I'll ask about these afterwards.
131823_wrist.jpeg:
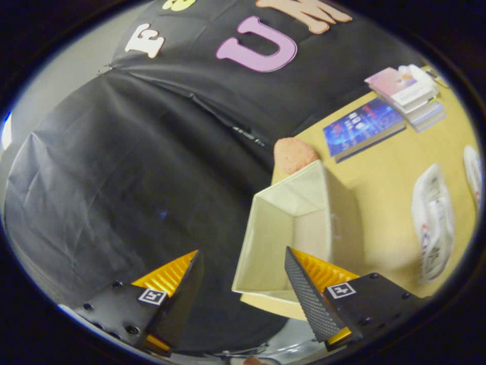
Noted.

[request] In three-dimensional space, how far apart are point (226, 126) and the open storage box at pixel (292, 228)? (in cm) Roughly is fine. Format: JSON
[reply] {"estimate_cm": 67}
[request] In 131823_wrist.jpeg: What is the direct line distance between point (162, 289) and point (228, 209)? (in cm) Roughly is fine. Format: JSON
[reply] {"estimate_cm": 59}
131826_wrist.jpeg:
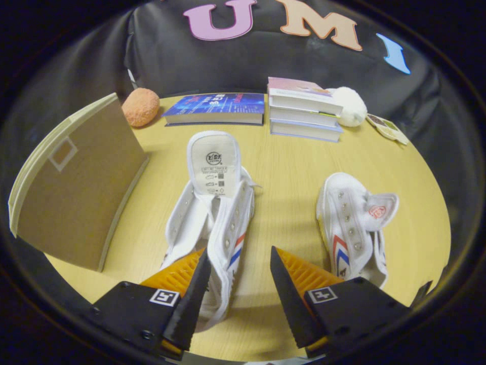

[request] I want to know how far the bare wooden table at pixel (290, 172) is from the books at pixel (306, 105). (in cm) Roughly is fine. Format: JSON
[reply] {"estimate_cm": 18}
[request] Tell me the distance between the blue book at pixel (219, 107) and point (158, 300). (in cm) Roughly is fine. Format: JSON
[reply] {"estimate_cm": 42}
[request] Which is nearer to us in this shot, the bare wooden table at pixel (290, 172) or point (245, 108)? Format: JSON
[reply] {"estimate": "bare wooden table at pixel (290, 172)"}
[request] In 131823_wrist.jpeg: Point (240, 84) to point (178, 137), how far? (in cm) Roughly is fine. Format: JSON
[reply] {"estimate_cm": 41}
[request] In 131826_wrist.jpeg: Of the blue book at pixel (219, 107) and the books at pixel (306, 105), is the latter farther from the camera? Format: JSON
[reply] {"estimate": false}
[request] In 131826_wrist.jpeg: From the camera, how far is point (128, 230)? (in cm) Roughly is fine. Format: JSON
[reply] {"estimate_cm": 19}
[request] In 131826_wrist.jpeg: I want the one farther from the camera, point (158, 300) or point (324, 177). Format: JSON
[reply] {"estimate": "point (324, 177)"}
